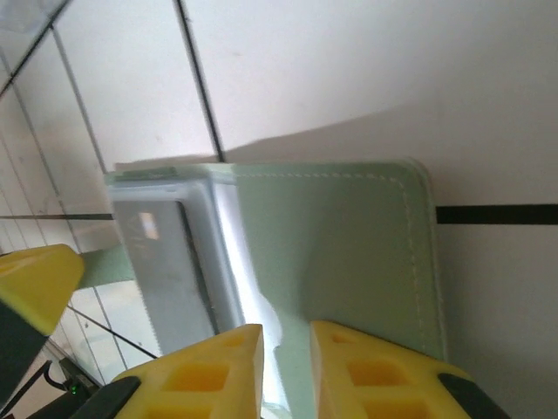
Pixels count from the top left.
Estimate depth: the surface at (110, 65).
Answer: 142 mm
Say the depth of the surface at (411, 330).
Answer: 74 mm
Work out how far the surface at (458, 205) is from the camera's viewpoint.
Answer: 70 mm
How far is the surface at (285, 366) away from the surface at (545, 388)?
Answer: 68 mm
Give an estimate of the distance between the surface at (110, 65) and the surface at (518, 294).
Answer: 160 mm
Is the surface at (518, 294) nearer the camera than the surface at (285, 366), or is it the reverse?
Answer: the surface at (518, 294)
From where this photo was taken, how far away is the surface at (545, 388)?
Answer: 71 mm
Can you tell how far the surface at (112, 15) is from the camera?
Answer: 130 mm
